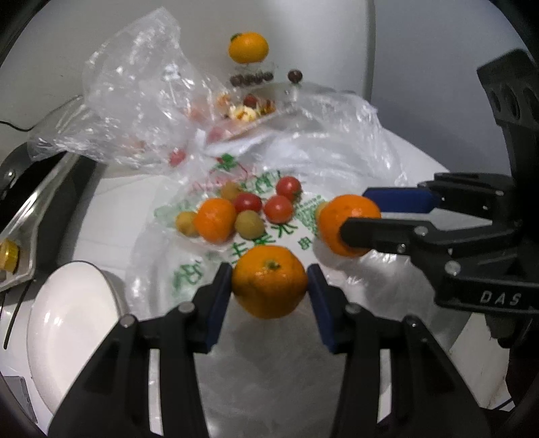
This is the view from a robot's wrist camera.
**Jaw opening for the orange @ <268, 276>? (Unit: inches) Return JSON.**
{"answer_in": 1.7}

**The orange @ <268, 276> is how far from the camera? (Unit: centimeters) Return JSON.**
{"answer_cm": 10.3}

